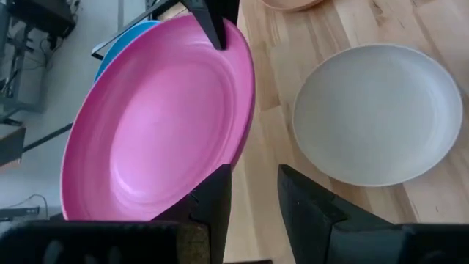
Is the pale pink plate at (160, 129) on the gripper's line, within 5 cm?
No.
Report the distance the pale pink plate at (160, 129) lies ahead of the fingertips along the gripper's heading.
0.090 m from the fingertips.
